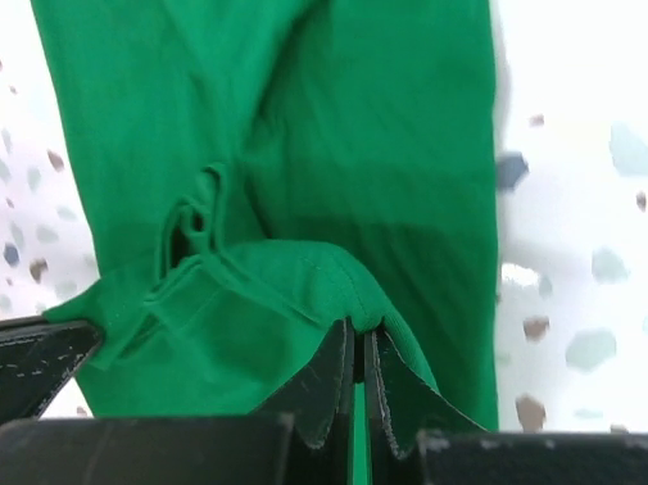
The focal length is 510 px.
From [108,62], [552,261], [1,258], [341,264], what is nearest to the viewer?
[341,264]

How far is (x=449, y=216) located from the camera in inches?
7.40

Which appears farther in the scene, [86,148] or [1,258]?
[1,258]

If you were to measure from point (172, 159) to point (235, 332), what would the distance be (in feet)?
0.28

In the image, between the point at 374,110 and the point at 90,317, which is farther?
the point at 90,317

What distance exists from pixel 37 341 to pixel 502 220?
0.19 meters

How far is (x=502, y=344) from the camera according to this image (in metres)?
0.20

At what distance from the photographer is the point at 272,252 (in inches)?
6.88

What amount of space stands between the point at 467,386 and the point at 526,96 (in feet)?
0.38

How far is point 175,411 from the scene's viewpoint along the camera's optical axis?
25.1 centimetres

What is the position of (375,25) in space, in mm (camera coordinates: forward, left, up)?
(180, -18, 76)

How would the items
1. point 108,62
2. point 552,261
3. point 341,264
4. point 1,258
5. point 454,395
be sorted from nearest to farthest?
1. point 341,264
2. point 552,261
3. point 454,395
4. point 108,62
5. point 1,258

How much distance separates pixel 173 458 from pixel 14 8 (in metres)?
0.29

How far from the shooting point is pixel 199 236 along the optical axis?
19.5cm

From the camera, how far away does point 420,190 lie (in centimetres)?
19.0

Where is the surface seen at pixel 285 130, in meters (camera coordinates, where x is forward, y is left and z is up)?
(0.208, 0.015, 0.045)

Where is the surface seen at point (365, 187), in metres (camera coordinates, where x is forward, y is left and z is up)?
(0.199, -0.016, 0.021)

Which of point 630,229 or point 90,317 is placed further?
point 90,317

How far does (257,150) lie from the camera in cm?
21.2

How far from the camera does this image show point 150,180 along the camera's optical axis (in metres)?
0.25

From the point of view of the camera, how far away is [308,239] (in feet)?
0.71

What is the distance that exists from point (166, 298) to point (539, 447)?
0.625 feet

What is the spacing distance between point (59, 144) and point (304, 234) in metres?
0.15
